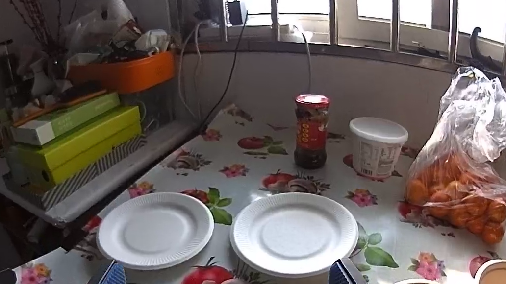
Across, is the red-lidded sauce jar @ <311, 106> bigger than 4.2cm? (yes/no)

Yes

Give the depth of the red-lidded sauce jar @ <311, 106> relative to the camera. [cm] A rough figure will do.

Approximately 51cm

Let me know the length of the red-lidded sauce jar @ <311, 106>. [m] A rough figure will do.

Approximately 0.14m

